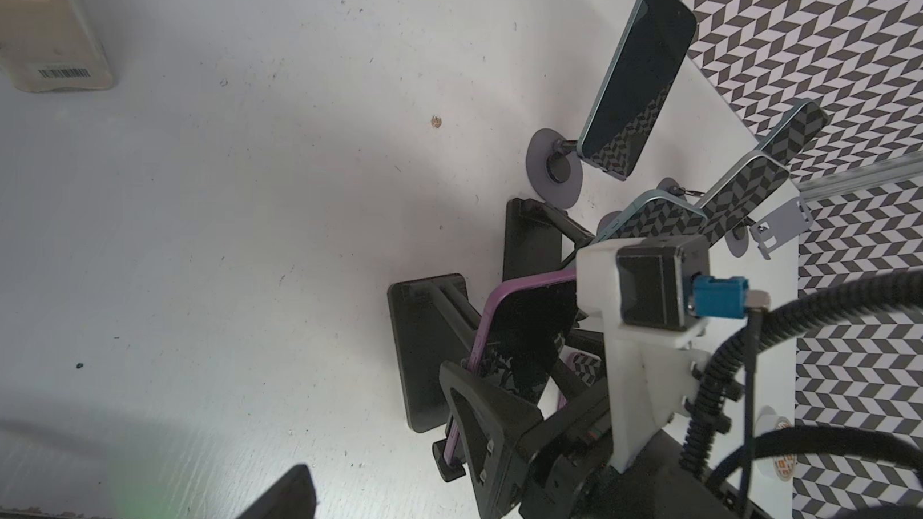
Tell me how much farther the gripper must advance to line up with the phone located at [661, 25]. I need it in cm. 32.8cm
lateral offset of the phone located at [661, 25] from the gripper fingers? I need it in cm. right: 16.6cm
If I want the jaws centered on the phone located at [661, 25] vertically in the wrist view, how far up or down do I go? I need it in cm. up: 11.4cm
